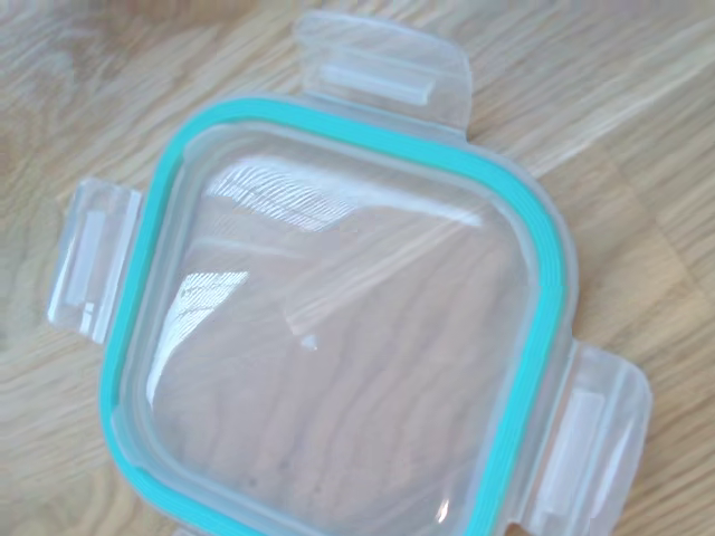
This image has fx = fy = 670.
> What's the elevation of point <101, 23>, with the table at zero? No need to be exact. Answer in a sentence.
It's 0.00 m up.
